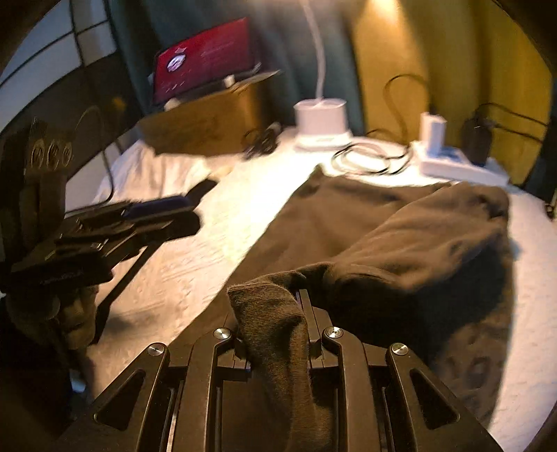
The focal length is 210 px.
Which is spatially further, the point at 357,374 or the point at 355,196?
the point at 355,196

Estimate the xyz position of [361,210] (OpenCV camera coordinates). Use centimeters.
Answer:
(9.0, -2.8, 21.7)

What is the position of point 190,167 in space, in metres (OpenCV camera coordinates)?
(-0.141, -0.111, 0.311)

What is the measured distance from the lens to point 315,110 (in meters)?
0.332

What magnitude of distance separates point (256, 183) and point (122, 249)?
0.793 feet

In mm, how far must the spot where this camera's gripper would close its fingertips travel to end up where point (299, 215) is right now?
129

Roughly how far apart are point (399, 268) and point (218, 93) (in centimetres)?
37.0

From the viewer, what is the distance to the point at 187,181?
296mm

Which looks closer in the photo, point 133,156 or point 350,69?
point 350,69

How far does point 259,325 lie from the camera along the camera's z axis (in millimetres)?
79

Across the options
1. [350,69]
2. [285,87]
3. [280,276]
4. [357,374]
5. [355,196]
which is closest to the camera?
[357,374]

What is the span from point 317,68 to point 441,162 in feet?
0.874

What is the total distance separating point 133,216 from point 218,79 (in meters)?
0.316

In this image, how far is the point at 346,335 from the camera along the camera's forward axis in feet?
0.247

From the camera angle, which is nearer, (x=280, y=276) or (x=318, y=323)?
(x=318, y=323)

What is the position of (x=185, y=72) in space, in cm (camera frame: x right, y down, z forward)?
(-19.2, -33.9, 31.3)

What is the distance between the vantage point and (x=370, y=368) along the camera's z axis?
61 millimetres

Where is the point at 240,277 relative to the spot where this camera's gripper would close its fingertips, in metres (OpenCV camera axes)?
(-0.038, 0.004, 0.073)

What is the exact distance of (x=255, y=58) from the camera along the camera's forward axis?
0.936 ft

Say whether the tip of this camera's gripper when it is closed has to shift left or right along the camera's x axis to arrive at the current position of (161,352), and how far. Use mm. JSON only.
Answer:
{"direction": "left", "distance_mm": 44}

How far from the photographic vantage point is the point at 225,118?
335mm

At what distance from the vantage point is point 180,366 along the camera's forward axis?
6.0 cm

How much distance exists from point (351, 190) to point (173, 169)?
0.922 feet

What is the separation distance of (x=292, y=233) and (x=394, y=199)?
0.386ft

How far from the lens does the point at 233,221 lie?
10.39 inches

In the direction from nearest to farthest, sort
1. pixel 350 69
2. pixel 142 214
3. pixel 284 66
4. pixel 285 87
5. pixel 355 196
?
pixel 142 214 < pixel 355 196 < pixel 350 69 < pixel 284 66 < pixel 285 87

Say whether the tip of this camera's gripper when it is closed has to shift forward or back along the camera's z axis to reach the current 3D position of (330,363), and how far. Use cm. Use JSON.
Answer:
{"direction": "back", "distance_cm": 6.4}
